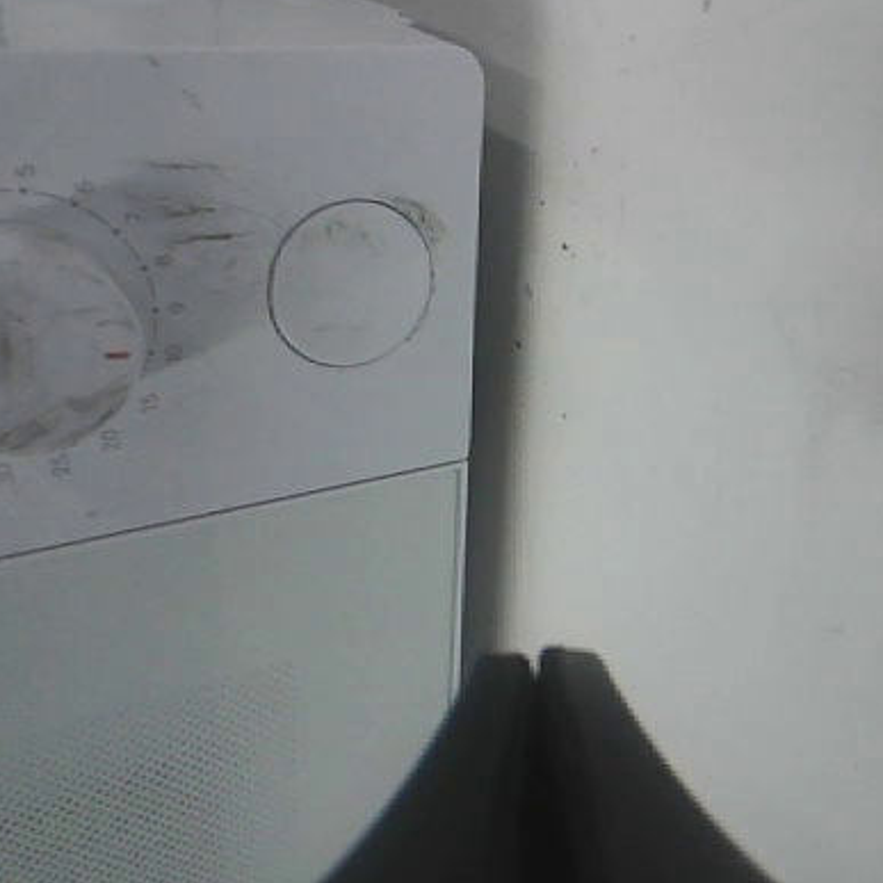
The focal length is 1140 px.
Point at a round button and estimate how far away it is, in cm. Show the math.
Position in the image: (350, 284)
Edges: (351, 199), (351, 366)
Span in pixels = 366 - 199 = 167 px
Actual span ~ 3.5 cm
Depth = focal length * actual span / span in pixels = 1140 * 3.5 / 167 = 23.9 cm
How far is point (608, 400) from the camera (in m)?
0.244
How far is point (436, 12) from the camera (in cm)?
28.3
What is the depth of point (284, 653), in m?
0.264
